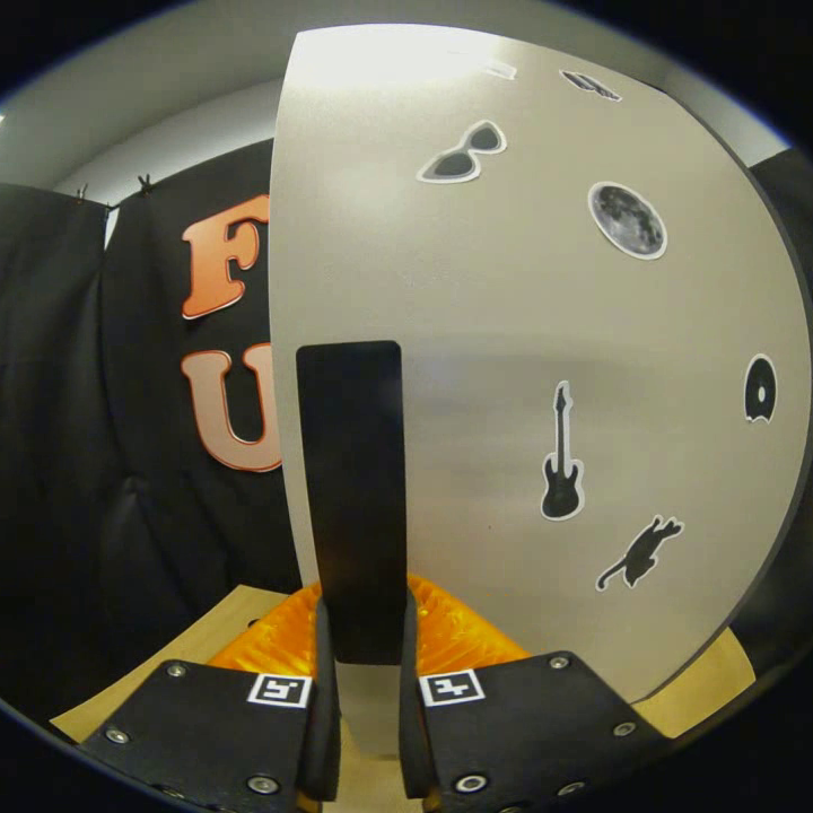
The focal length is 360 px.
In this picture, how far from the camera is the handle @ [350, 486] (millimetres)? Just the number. 120
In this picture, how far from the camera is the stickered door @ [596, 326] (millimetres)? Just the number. 135
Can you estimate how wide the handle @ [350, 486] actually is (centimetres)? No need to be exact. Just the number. 3
